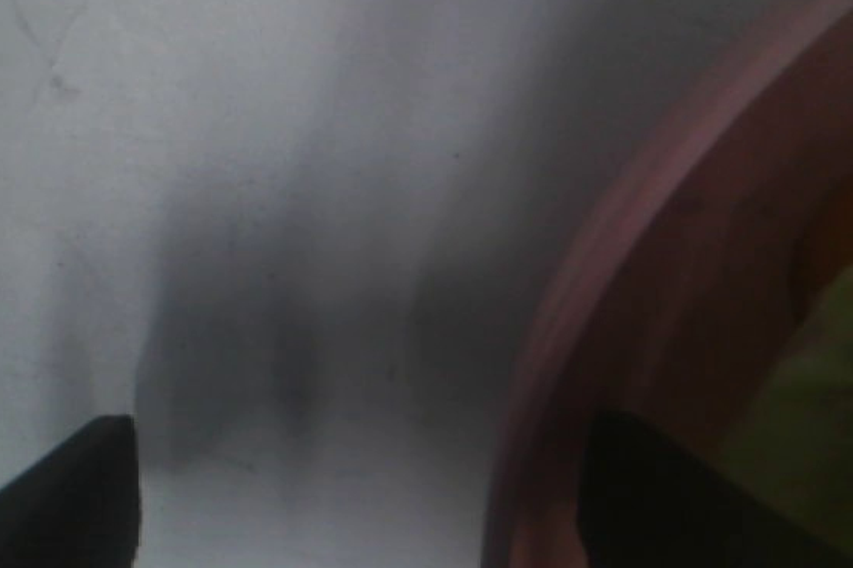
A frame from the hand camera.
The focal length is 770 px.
Robot, how far up or down in your own frame do you need to shift to line up with the sandwich near (809,425)?
Answer: up by 15 mm
At what distance from the camera does the sandwich near (809,425) appear?
Answer: about 105 mm
Is the sandwich near (809,425) leftward or rightward of the gripper?
Answer: right
